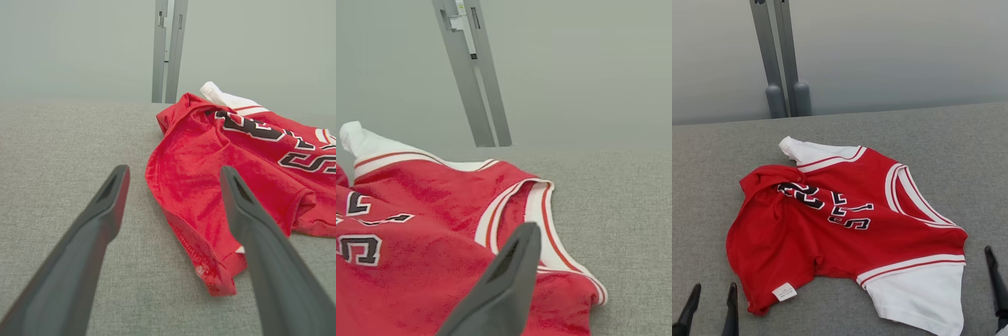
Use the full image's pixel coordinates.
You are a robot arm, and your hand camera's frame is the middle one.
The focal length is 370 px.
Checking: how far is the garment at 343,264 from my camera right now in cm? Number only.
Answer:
29.2
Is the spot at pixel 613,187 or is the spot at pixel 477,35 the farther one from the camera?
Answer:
spot at pixel 477,35
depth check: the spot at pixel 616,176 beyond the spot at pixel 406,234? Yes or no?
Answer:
yes
